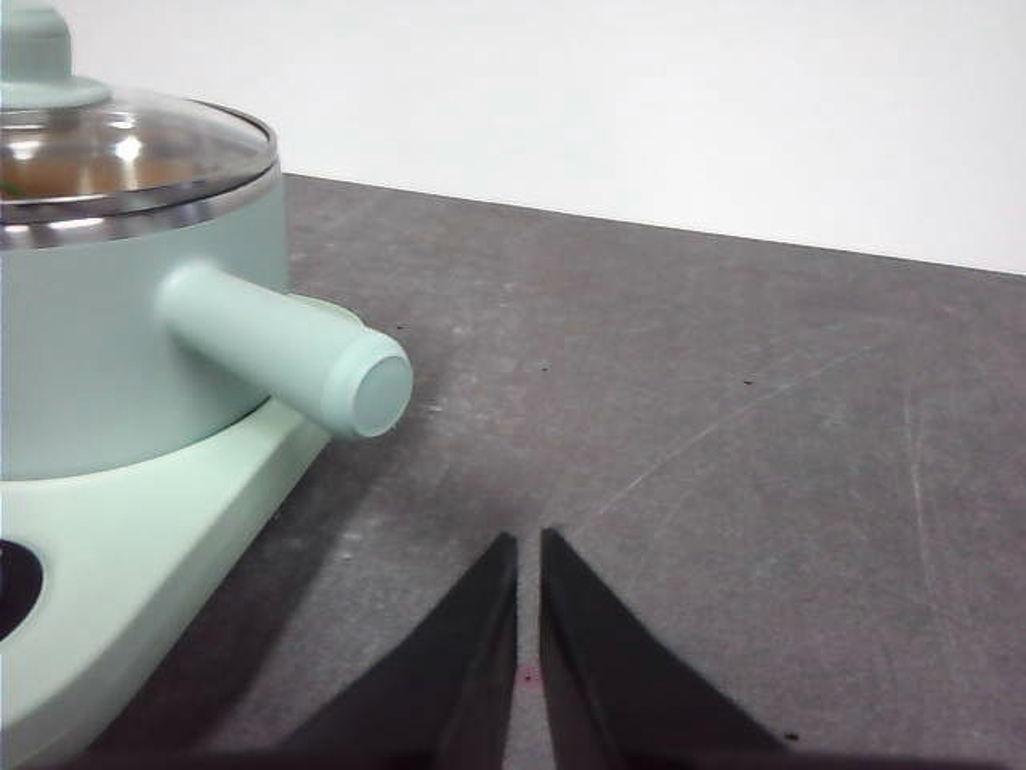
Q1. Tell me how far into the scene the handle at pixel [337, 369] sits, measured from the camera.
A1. approx. 19.3 cm

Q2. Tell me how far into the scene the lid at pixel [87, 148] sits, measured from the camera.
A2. approx. 25.4 cm

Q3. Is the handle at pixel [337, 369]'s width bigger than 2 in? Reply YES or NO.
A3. NO

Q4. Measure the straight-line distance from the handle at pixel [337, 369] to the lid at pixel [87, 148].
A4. approx. 14.3 cm

